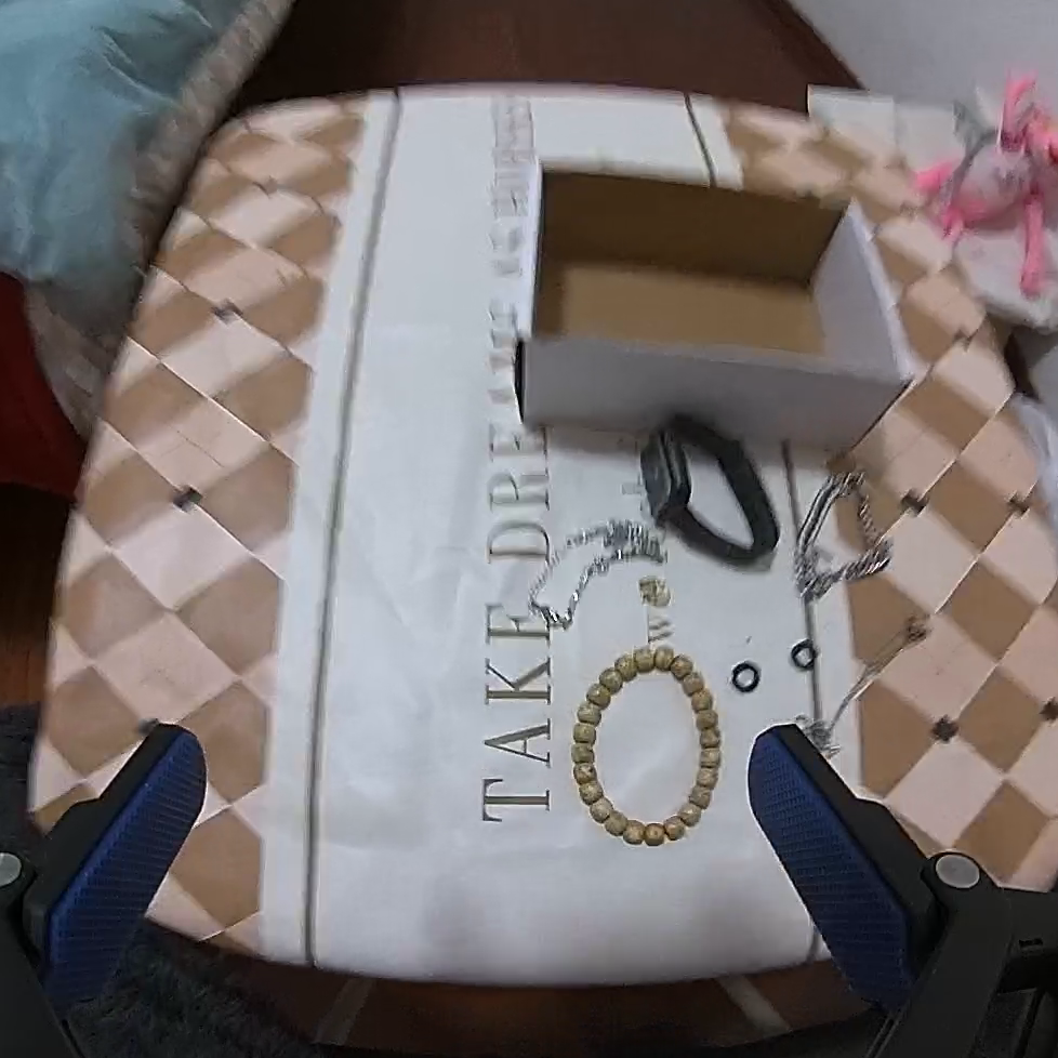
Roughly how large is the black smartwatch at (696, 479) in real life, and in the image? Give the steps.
Physical span ≈ 7.5 cm
Edge pixels: (668, 422), (740, 565)
Apparent span = √((740 - 668)² + (565 - 422)²) = 160 px
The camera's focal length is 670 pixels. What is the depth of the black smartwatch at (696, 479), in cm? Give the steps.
Distance = focal length · physical span / apparent span = 670 · 7.5 / 160 = 31.4 cm
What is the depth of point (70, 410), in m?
0.493
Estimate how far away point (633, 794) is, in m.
0.263
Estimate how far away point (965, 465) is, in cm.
30.2
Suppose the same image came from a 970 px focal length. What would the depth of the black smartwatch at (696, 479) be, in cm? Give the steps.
Distance = focal length · physical span / apparent span = 970 · 7.5 / 160 = 45.5 cm
